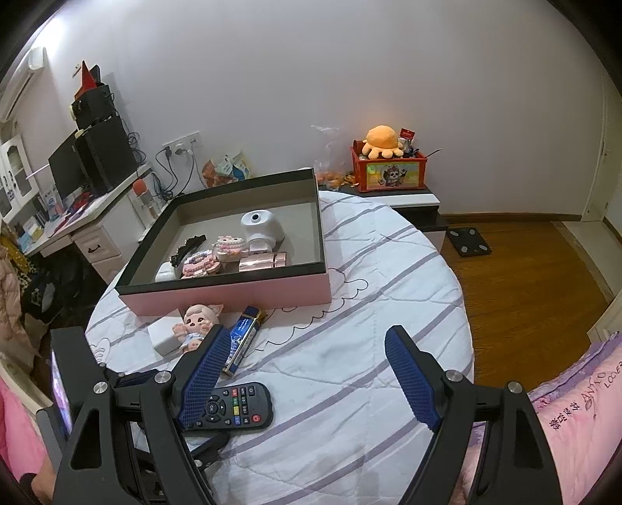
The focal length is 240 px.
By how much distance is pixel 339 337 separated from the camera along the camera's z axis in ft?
0.73

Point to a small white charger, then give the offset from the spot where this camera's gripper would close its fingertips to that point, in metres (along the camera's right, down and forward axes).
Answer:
[166,272], offset (-0.200, -0.028, 0.171)

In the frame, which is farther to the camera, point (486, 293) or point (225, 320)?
point (486, 293)

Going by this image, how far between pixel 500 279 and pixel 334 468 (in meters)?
1.39

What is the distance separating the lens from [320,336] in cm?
22.7

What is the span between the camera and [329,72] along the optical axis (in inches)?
32.56

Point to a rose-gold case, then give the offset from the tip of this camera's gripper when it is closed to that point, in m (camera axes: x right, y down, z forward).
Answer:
[262, 261], offset (-0.046, -0.041, 0.118)

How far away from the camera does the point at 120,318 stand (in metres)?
0.28

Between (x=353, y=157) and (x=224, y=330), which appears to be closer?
(x=224, y=330)

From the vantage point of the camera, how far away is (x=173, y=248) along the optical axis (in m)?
0.38

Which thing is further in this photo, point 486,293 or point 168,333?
point 486,293

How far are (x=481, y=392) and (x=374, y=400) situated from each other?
129 mm

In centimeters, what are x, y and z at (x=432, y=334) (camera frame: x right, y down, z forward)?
(12.2, 6.6, 20.4)

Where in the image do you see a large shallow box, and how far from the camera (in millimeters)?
(233, 295), 246 millimeters

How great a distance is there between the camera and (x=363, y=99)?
0.92 metres

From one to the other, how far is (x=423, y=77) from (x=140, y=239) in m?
1.64

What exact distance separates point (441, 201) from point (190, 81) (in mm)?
1570

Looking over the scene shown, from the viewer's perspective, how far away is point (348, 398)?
178 millimetres

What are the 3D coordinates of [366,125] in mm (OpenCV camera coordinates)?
(291, -690, 1007)

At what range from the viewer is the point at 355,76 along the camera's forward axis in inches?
32.94
